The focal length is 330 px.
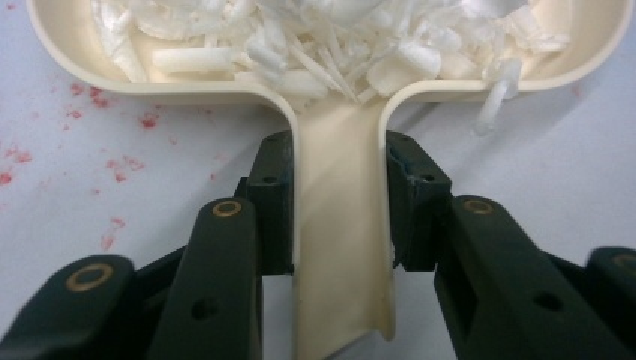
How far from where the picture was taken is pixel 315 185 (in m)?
0.09

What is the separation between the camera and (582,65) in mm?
89

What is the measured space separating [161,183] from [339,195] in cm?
6.3

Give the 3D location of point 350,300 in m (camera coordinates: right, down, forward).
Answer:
(0.009, 0.033, 0.088)

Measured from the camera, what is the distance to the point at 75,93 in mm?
113

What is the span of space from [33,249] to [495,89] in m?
0.16

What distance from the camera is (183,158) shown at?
0.11 metres

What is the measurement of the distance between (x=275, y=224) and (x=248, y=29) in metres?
0.06

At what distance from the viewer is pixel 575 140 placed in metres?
0.11

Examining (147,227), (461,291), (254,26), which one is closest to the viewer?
(461,291)

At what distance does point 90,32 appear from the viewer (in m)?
0.10

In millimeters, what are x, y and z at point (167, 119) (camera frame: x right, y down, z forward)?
(-52, -21, 112)

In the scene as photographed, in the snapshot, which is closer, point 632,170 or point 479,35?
point 479,35

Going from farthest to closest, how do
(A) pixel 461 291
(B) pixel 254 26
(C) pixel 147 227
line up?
(C) pixel 147 227 → (B) pixel 254 26 → (A) pixel 461 291

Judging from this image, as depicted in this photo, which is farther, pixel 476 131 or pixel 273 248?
pixel 476 131

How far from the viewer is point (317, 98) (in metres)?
0.10

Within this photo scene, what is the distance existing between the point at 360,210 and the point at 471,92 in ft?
0.15

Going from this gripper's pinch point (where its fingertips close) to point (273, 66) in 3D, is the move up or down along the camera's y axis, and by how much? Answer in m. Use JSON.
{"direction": "up", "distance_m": 0.026}

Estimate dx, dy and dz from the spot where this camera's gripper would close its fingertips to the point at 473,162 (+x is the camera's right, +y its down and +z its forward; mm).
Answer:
(49, -1, 5)

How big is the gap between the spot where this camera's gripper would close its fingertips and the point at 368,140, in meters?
0.02

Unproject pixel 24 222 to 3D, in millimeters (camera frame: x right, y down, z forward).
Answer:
(-101, 15, 111)

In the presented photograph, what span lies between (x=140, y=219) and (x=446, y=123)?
0.11 meters

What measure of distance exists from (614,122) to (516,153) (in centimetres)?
3.6

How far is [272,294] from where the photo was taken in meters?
0.11

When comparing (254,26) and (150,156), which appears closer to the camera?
(254,26)

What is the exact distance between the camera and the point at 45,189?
0.11m

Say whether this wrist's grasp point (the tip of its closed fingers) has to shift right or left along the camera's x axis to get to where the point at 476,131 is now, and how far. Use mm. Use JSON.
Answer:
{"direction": "right", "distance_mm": 47}
